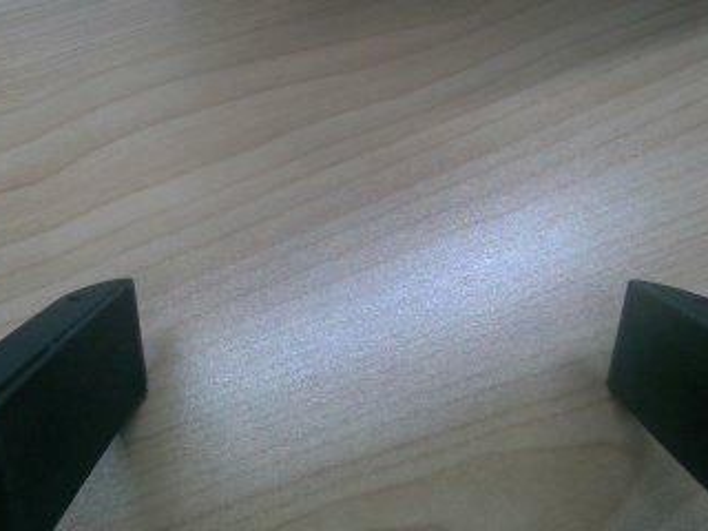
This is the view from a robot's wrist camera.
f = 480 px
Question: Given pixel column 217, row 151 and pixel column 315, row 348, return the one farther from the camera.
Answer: I think pixel column 217, row 151.

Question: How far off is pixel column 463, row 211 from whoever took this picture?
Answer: That's 0.144 m.

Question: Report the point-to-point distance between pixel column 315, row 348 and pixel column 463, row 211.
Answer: I'd say 0.060 m.

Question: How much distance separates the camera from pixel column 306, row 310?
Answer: Roughly 0.128 m.

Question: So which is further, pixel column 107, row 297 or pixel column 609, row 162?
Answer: Pixel column 609, row 162 is the farther one.

